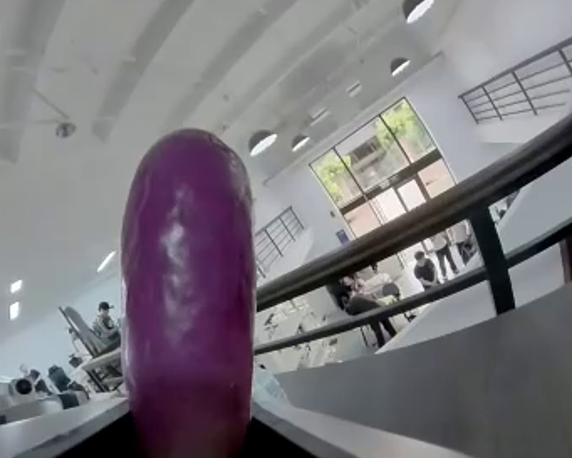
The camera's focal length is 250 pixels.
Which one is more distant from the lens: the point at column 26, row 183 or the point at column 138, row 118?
the point at column 138, row 118

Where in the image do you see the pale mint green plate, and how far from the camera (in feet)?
not in view

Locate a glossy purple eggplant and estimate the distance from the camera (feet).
column 192, row 309, 0.2 feet

